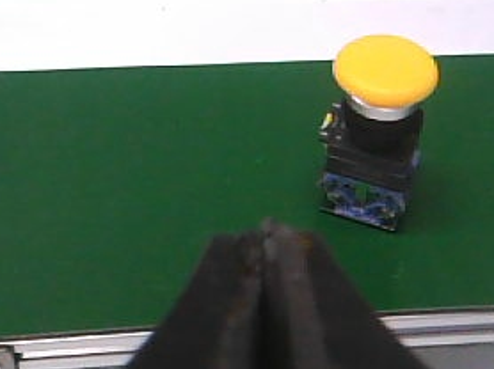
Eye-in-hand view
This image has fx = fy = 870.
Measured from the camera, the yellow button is 0.318 metres away.
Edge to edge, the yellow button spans 0.038 metres.
